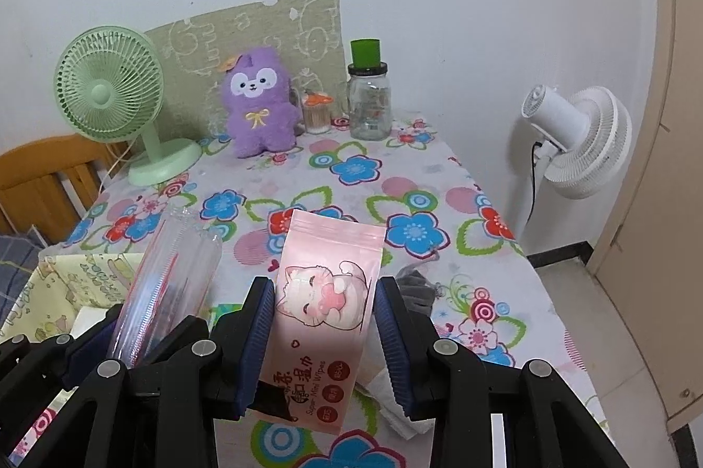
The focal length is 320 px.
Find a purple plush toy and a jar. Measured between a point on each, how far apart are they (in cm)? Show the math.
Purple plush toy: pixel (263, 116), depth ~ 58.0 cm
Jar: pixel (368, 88), depth ~ 55.1 cm
Offset in the image plane ~ 19.8 cm
Depth offset = 58.0 - 55.1 = 2.9 cm
Distance = sqrt(offset in the image plane**2 + depth offset**2) = sqrt(19.8**2 + 2.9**2) = 20.0 cm
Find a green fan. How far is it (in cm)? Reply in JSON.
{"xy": [109, 74], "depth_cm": 41.1}
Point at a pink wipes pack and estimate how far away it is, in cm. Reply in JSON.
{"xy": [327, 275], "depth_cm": 12.6}
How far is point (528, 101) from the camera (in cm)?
61.2
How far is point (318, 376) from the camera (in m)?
0.12
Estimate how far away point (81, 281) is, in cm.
28.1
